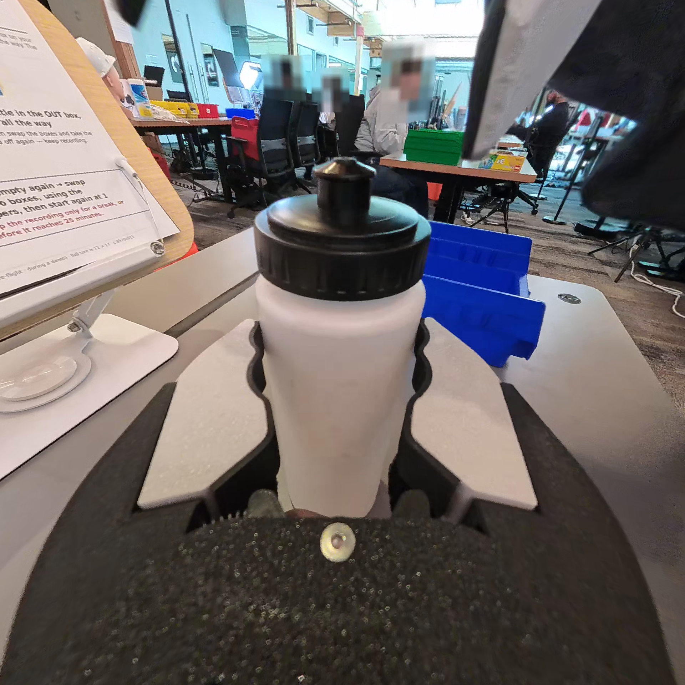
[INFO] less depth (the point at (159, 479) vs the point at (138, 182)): the point at (159, 479)
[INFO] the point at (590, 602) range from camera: 1.8 in
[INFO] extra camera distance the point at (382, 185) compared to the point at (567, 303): 57.2 in
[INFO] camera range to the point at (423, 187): 78.5 in
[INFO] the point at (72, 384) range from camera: 11.6 in
